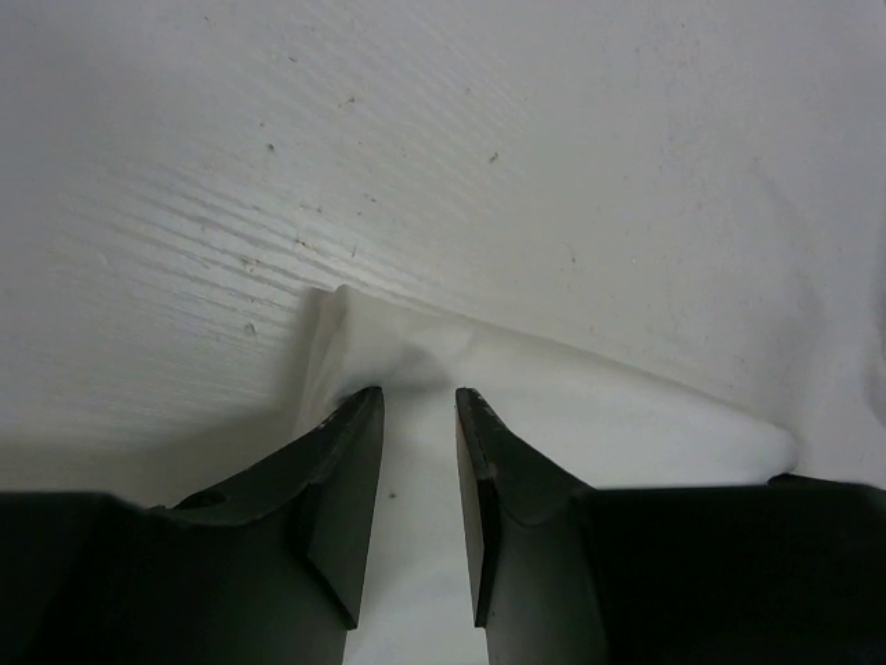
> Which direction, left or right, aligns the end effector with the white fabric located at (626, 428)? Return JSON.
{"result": "right"}
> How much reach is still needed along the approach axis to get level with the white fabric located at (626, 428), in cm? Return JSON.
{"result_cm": 4.0}
